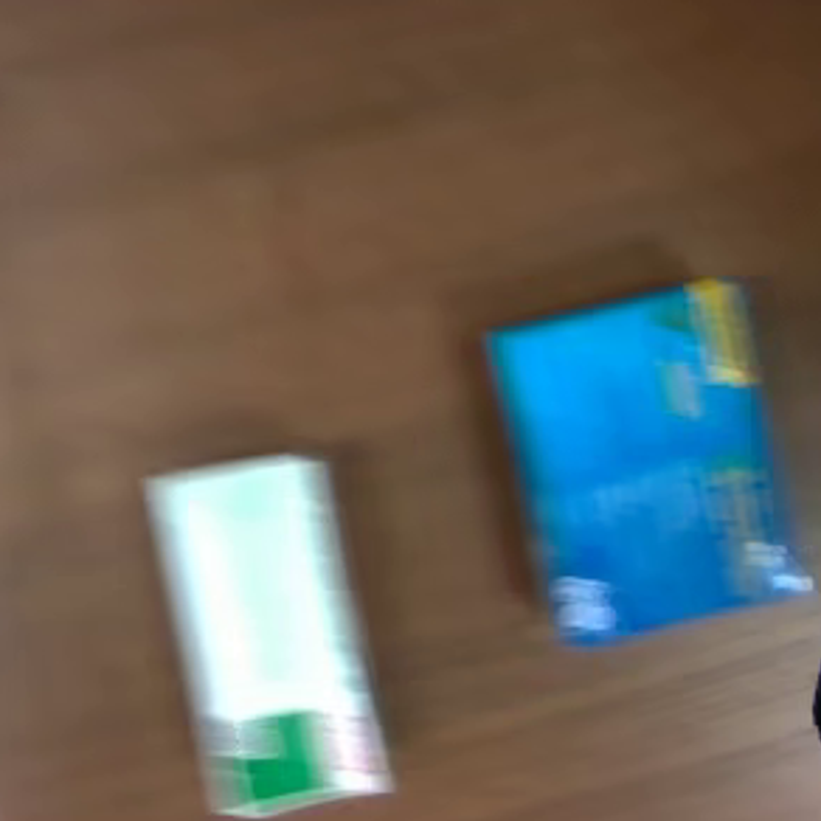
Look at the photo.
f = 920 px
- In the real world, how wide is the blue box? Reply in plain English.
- About 0.082 metres across.
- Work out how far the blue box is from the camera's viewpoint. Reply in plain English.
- About 0.303 metres.
